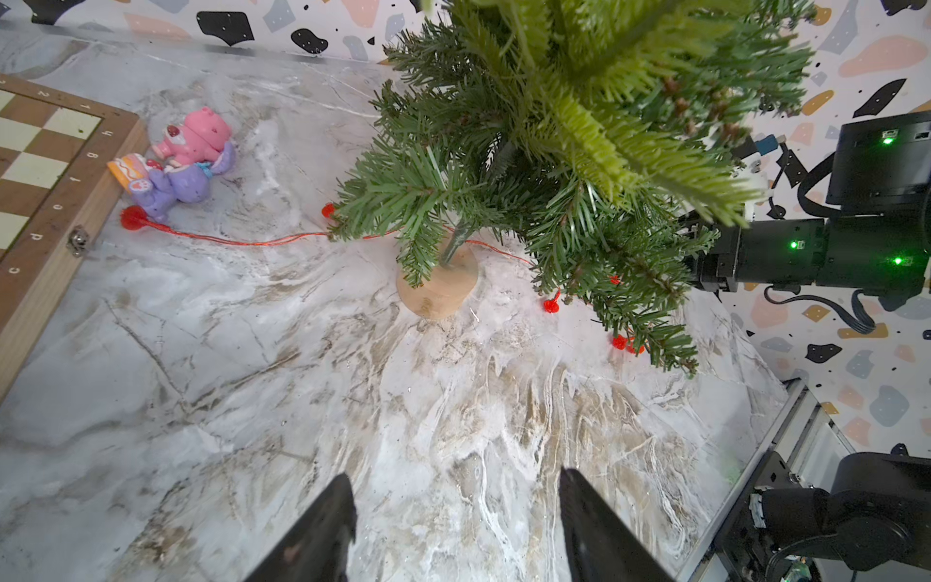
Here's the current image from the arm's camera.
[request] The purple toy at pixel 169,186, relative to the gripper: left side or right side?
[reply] left
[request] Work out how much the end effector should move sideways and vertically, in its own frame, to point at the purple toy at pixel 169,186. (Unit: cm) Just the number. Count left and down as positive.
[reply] [23.7, -4.7]
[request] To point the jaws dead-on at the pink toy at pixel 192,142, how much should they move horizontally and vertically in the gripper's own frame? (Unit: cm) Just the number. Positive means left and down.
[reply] [24.4, -7.6]
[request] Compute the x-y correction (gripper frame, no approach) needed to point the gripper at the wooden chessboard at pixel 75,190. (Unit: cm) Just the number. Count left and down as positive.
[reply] [27.9, -4.9]
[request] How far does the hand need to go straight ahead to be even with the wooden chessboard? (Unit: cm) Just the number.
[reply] 18.5
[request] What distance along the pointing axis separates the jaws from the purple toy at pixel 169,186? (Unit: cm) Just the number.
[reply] 21.7
